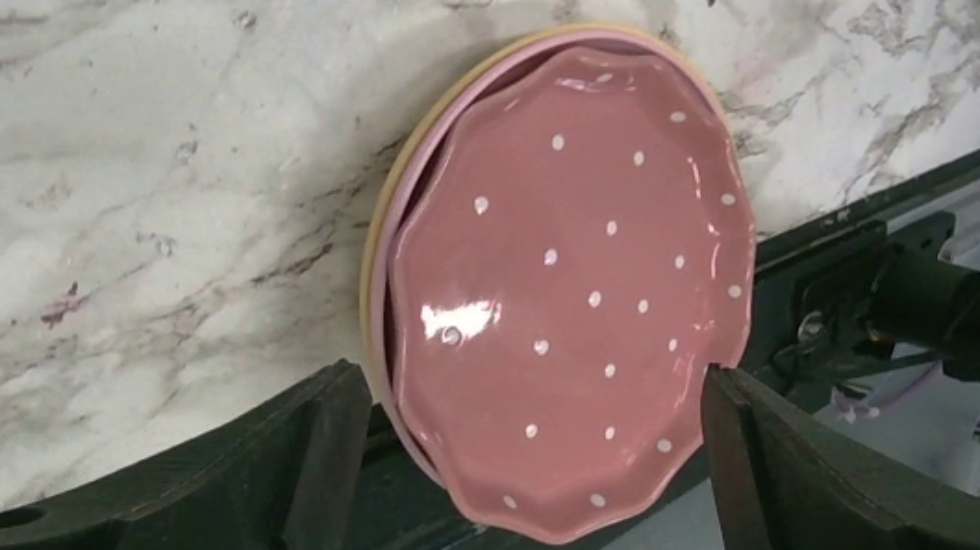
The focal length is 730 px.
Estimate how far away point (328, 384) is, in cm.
12.7
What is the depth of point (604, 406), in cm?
32.1
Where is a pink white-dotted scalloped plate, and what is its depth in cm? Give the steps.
Location: (578, 239)
Opposite edges: (551, 541), (588, 48)
Apparent span = sqrt((588 - 551)^2 + (541 - 48)^2) = 494 px
Actual span ≈ 19.0 cm
Depth = focal length * actual span / apparent span = 730 * 19.0 / 494 = 28.1 cm
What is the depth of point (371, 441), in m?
0.306
